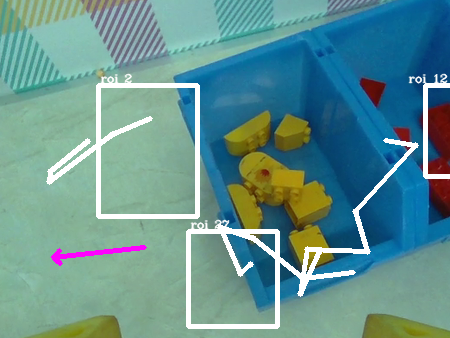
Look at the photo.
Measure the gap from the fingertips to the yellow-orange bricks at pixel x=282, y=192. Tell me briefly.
The separation between the fingertips and the yellow-orange bricks at pixel x=282, y=192 measures 25.3 cm.
